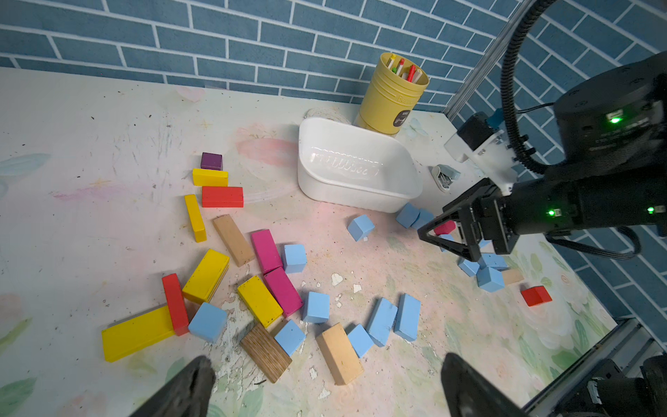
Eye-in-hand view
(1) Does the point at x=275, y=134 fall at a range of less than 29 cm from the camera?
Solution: No.
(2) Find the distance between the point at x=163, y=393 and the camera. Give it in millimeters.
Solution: Looks like 69 mm.
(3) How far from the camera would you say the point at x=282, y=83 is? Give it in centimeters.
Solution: Estimated at 59.7 cm.
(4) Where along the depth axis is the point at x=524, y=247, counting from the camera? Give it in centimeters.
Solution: Estimated at 58.0 cm.
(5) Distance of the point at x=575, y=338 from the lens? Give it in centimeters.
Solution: The point at x=575, y=338 sits about 46.8 cm away.
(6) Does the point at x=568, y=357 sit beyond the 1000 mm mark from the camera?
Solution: No.
